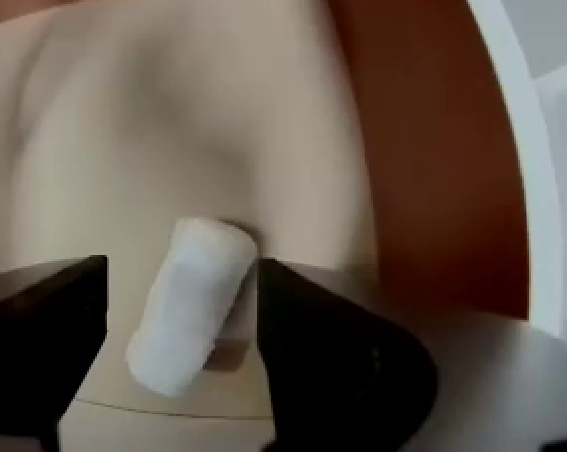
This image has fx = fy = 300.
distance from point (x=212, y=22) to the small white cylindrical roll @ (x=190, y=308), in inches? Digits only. 6.5
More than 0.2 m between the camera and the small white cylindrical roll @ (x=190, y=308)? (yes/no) No
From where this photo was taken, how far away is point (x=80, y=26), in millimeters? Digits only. 143
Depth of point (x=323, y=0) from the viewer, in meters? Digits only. 0.162
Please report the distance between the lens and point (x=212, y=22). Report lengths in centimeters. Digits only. 15.5
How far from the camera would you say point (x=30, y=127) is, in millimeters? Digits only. 147
